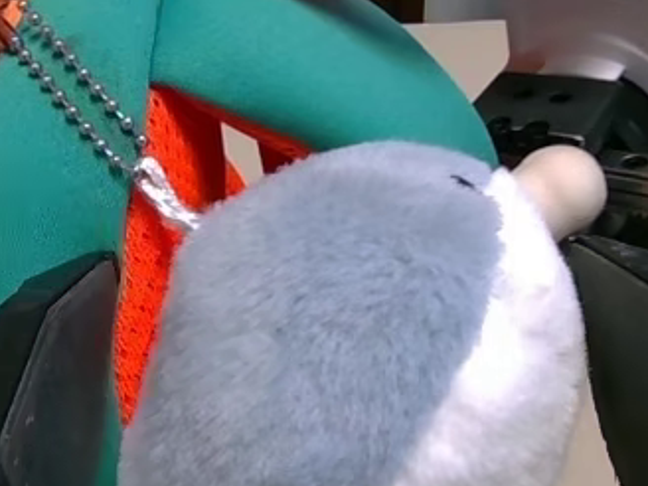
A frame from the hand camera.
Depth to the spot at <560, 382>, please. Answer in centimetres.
Close to 10.2 cm.
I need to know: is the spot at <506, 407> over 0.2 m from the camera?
no
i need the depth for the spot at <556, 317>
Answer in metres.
Somewhere near 0.104 m.
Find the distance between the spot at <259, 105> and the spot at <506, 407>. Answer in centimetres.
That's roughly 7.5 cm.
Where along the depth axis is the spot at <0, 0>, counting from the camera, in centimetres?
Roughly 13.4 cm from the viewpoint.
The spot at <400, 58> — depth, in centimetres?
Roughly 16.3 cm from the viewpoint.
